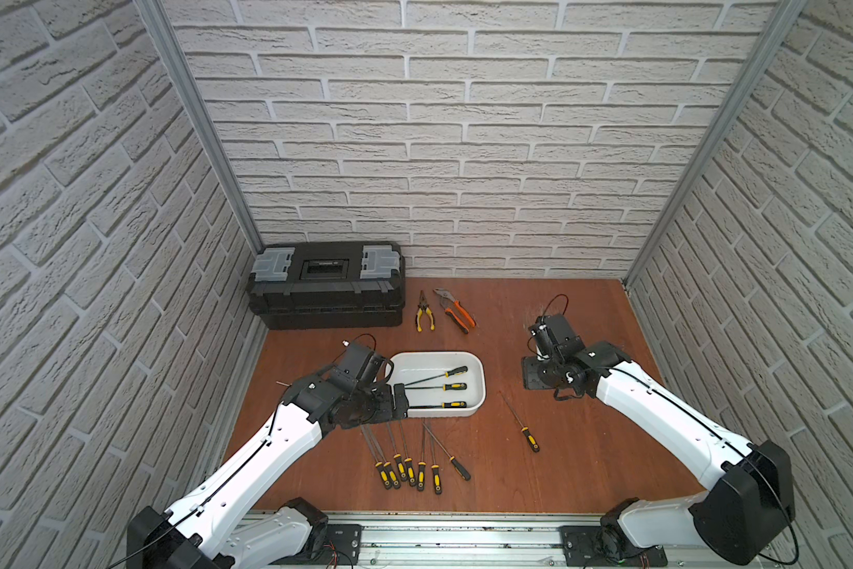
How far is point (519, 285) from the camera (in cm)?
123.1
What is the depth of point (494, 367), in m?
1.027
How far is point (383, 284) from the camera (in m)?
0.979
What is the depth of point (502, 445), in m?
0.888
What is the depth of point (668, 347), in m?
1.079
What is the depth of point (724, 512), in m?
0.423
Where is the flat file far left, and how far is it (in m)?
(381, 468), 0.850 m
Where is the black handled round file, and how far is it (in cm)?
(464, 473), 84.0 cm
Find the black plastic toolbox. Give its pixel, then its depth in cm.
(361, 283), 97.9 cm
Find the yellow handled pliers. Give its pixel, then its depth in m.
(422, 306), 1.144 m
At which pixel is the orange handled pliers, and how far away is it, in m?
(448, 303), 1.160 m
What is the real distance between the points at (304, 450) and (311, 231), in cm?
78.6
